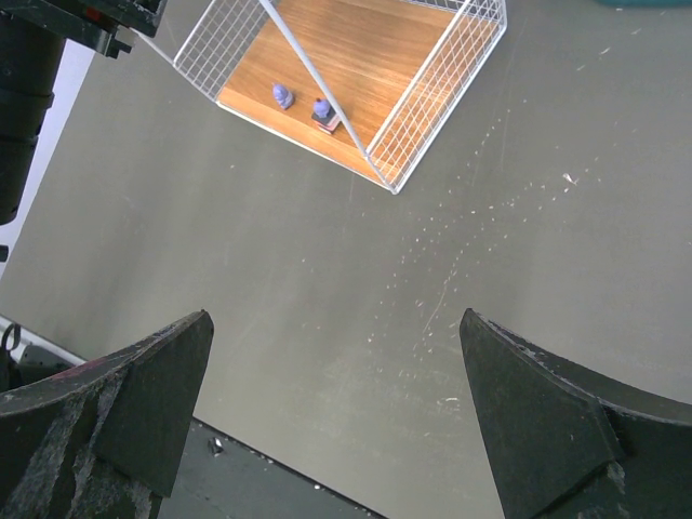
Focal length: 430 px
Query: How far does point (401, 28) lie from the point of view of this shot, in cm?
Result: 45.1 centimeters
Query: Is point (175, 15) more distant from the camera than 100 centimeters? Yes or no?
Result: no
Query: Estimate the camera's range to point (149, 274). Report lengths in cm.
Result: 53.6 centimeters
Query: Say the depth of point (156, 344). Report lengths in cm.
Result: 10.9 centimeters
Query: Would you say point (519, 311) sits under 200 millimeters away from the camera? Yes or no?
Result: no
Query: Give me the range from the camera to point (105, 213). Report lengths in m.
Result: 0.607 meters
